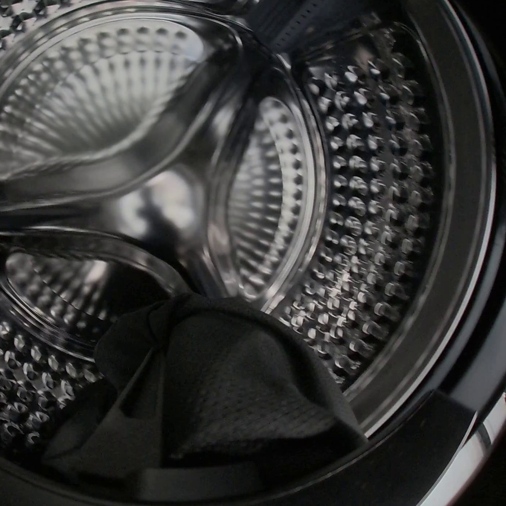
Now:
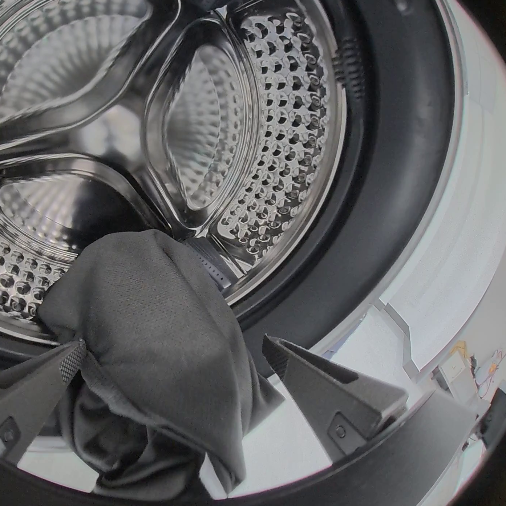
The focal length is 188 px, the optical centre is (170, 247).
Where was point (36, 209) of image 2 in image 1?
[54, 292]
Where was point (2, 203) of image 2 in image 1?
[10, 278]
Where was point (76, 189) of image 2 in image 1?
[105, 275]
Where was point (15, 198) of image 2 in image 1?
[27, 275]
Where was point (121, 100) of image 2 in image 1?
[174, 165]
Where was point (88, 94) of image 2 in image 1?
[128, 151]
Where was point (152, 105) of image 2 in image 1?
[211, 172]
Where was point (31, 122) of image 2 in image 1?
[56, 179]
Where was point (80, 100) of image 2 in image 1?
[118, 158]
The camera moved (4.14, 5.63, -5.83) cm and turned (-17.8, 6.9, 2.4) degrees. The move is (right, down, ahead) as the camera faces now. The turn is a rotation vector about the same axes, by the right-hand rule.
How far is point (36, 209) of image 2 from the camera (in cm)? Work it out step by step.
Same point in image 1: (54, 292)
Lens distortion: too large to triangulate
Estimated depth ≈ 26.3 cm
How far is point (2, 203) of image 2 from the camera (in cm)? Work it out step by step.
Same point in image 1: (10, 278)
Lens distortion: too large to triangulate
Estimated depth ≈ 22.4 cm
